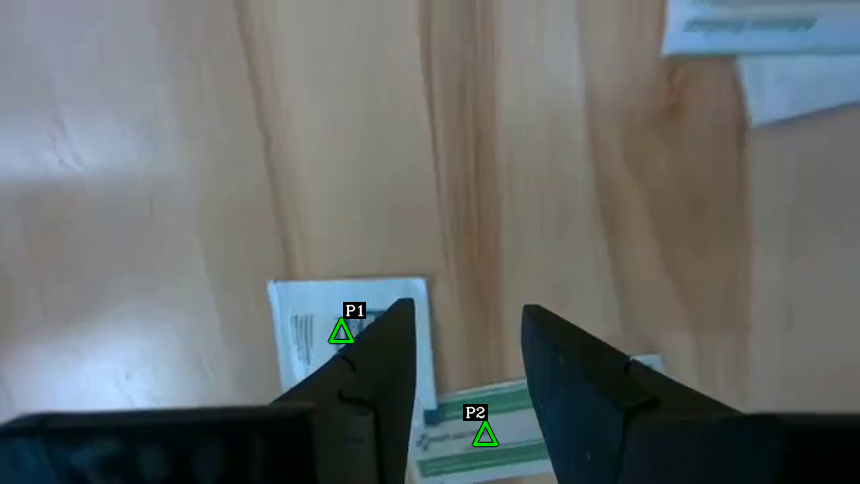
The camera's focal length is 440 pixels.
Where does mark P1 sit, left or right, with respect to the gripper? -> Left.
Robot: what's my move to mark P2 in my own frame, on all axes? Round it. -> Right 0 in, down 2 in, forward 1 in.
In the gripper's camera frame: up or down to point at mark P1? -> Down.
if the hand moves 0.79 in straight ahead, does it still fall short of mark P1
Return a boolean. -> True
